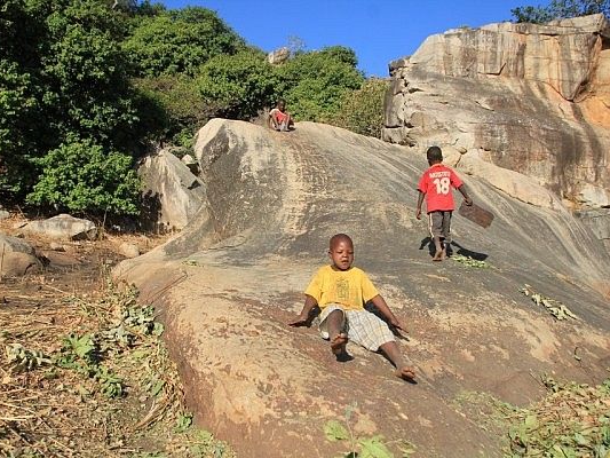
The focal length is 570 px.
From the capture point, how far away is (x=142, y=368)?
422cm

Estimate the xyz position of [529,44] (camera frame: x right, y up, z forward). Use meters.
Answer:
(6.00, 4.95, 15.43)

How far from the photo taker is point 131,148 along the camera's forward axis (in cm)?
1625

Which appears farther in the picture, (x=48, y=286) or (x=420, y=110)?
(x=420, y=110)

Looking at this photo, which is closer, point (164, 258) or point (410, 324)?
point (410, 324)

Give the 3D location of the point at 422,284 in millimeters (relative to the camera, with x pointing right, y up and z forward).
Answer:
(1093, -515, 5332)

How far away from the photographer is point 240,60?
2159cm

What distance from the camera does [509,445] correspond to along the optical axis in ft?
11.9

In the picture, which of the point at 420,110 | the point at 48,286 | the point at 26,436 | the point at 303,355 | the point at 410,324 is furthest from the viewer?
the point at 420,110

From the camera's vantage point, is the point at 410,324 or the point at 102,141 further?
the point at 102,141

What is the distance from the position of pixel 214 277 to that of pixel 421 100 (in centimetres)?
1060

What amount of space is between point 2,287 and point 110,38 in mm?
10092

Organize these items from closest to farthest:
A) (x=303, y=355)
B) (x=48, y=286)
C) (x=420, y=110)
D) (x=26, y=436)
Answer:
(x=26, y=436), (x=303, y=355), (x=48, y=286), (x=420, y=110)

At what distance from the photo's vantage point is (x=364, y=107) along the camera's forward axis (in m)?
19.2

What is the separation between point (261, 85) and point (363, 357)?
18457 millimetres

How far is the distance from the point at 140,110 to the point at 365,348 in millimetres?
14538

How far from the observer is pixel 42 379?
3.89m

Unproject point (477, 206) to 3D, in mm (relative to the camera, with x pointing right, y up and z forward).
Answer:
(2735, 353, 9111)

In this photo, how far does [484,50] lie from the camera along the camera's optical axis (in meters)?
15.0

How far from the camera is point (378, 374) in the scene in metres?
3.86

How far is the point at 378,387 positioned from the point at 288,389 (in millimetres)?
590

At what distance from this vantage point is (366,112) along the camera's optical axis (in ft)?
62.6

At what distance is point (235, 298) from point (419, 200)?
2.95 meters
